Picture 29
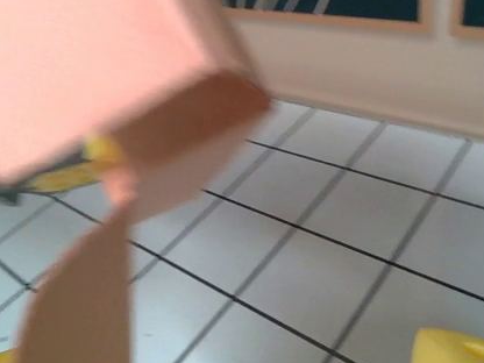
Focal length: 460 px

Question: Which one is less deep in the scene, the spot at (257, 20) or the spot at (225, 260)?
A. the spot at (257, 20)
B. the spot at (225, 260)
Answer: B. the spot at (225, 260)

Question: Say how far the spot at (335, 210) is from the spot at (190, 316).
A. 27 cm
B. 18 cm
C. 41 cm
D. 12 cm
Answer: B. 18 cm

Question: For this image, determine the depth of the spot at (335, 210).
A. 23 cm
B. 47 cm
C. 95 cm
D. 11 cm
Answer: B. 47 cm

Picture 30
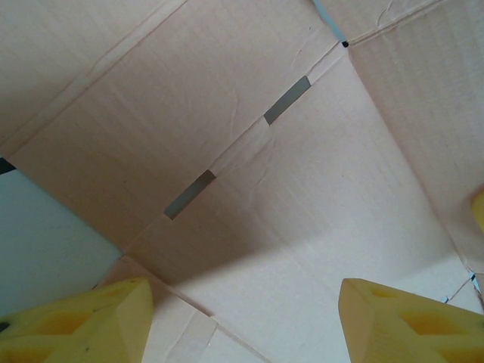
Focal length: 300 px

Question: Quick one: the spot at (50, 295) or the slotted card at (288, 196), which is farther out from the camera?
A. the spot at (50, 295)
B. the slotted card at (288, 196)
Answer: B. the slotted card at (288, 196)

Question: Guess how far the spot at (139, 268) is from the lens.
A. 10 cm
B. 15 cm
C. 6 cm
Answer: A. 10 cm

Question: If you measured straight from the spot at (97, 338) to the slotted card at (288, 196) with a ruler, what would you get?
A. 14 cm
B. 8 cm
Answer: B. 8 cm

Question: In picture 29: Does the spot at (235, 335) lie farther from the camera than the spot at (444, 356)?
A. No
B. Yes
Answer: B. Yes

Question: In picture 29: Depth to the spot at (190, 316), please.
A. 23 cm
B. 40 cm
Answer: B. 40 cm

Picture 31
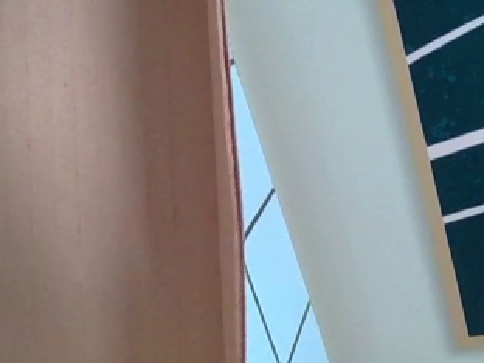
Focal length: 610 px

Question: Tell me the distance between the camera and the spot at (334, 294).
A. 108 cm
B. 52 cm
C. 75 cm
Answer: B. 52 cm

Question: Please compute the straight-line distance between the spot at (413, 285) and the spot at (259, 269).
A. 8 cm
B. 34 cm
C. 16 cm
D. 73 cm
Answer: C. 16 cm

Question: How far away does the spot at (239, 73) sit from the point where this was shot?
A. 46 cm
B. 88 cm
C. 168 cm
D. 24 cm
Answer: A. 46 cm

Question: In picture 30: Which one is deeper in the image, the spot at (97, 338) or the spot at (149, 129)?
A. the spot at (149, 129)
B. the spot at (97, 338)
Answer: A. the spot at (149, 129)

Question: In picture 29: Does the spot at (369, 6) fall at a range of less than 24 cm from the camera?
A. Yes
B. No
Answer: B. No

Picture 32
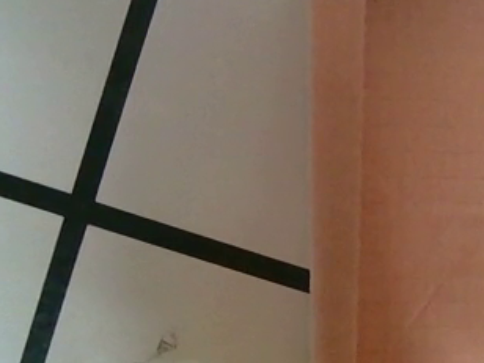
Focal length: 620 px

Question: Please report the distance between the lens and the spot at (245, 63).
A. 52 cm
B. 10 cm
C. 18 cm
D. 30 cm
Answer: B. 10 cm

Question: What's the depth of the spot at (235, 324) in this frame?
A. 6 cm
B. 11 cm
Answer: B. 11 cm

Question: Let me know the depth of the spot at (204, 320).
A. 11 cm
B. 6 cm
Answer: A. 11 cm

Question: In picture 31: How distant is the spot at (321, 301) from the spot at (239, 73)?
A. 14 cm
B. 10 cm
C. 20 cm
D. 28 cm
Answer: C. 20 cm

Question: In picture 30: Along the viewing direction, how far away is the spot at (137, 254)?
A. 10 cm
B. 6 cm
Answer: A. 10 cm

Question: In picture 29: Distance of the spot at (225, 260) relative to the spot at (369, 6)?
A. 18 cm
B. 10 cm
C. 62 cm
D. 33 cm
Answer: D. 33 cm

